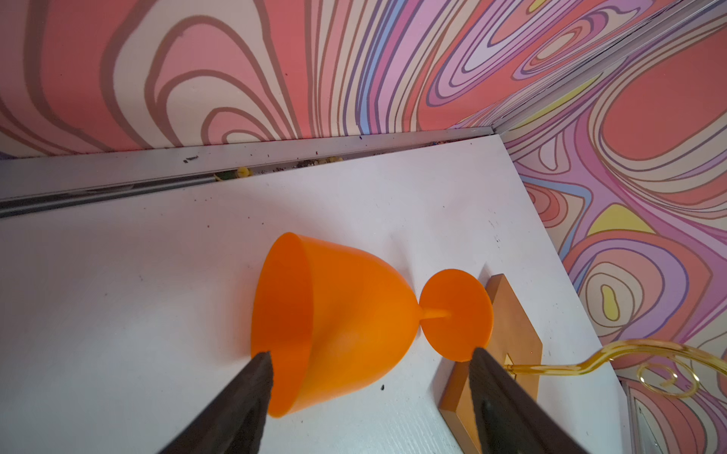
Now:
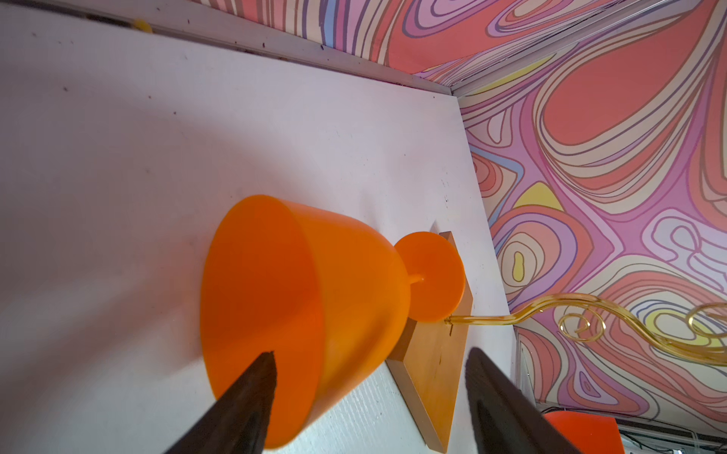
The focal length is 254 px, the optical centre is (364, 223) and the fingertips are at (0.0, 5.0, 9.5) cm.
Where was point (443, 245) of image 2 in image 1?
[471, 280]
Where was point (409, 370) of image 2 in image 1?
[464, 422]
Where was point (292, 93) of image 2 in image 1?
[336, 181]
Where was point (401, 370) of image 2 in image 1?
[455, 422]
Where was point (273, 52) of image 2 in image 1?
[323, 155]
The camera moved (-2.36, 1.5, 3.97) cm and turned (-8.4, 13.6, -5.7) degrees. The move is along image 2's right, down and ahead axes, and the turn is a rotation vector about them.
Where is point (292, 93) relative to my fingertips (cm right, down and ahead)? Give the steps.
Match in image 1: (336, 181)
Lens distortion: small, but non-square pixels can throw off triangulation
Estimated depth ≈ 19.7 cm
Right of the camera ≈ -5.6 cm
Down from the camera ≈ -9.5 cm
From the fingertips = (right, down, depth) − fingertips = (-5.6, -9.5, 19.7) − (0.0, 5.0, 9.5) = (-5.6, -14.5, 10.2) cm
Between the fingers? no
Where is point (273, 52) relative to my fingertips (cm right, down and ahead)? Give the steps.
Match in image 1: (323, 155)
Lens distortion: small, but non-square pixels can throw off triangulation
Estimated depth ≈ 20.8 cm
Right of the camera ≈ -7.5 cm
Down from the camera ≈ -13.2 cm
From the fingertips = (right, down, depth) − fingertips = (-7.5, -13.2, 20.8) − (0.0, 5.0, 9.5) = (-7.5, -18.2, 11.3) cm
Between the fingers? no
